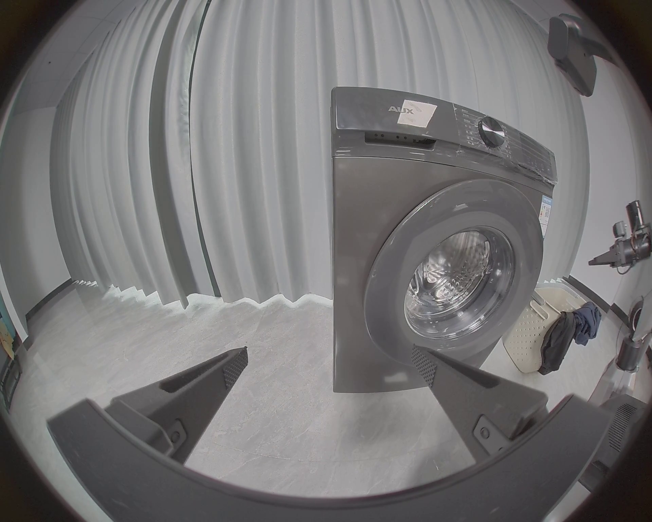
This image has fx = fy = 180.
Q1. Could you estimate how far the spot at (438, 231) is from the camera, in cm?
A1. Estimated at 28.2 cm.

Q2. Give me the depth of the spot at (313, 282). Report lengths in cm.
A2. Approximately 102.2 cm.

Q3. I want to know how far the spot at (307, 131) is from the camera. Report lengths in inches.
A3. Depth: 27.0 in.

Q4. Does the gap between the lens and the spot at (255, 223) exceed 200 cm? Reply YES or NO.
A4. NO.

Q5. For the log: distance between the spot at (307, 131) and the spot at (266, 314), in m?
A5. That's roughly 0.981 m.

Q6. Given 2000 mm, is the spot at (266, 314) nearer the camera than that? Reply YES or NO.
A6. YES.

